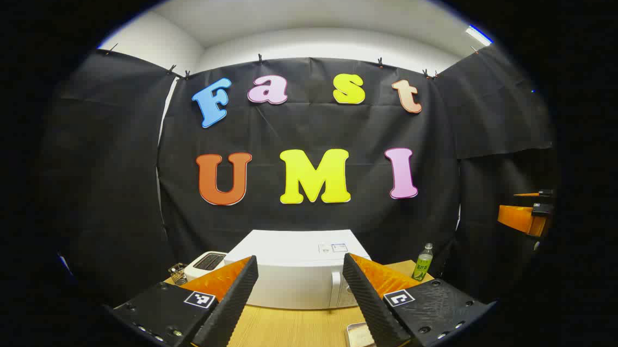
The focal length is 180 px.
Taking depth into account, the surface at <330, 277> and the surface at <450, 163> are 91.2 centimeters apart.
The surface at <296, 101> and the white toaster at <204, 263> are 95.1 centimeters apart.
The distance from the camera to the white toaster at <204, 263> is 43.1 centimeters.
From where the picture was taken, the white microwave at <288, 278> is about 36.7 centimeters away.
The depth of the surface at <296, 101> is 87.8 centimeters.
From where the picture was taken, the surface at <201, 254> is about 73.5 centimeters away.
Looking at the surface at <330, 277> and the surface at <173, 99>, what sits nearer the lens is the surface at <330, 277>.
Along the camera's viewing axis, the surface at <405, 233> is 78.4 centimeters out.
